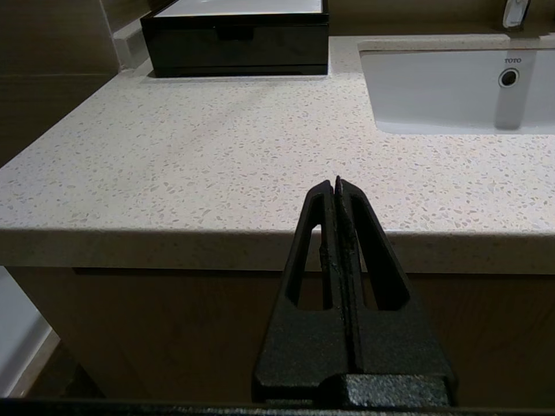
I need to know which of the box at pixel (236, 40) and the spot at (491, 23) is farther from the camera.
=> The spot at (491, 23)
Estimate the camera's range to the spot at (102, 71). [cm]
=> 50.8 centimeters
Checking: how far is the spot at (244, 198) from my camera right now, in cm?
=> 27.0 centimeters
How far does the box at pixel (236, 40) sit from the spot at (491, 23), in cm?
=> 45.3 centimeters
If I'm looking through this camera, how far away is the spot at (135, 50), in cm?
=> 50.6 centimeters
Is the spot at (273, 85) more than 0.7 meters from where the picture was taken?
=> Nope
